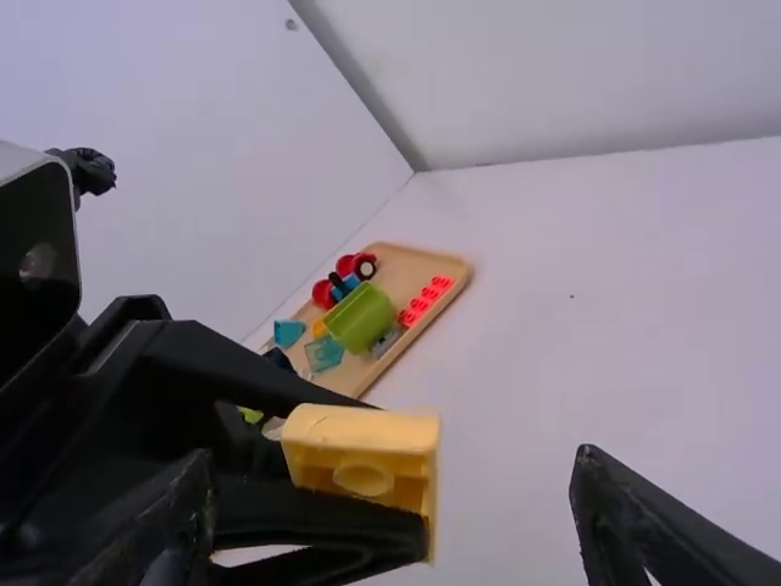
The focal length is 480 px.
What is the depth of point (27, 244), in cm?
9.4
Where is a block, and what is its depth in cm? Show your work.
Location: (370, 454)
Opposite edges: (291, 476), (436, 488)
Span in pixels = sqrt((436 - 291)**2 + (488 - 476)**2) = 145 px
Real span ~ 3.1 cm
Distance from the camera = focal length * real span / span in pixels = 480 * 3.1 / 145 = 10.3 cm
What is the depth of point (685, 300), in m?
0.290
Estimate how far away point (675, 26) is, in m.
0.370
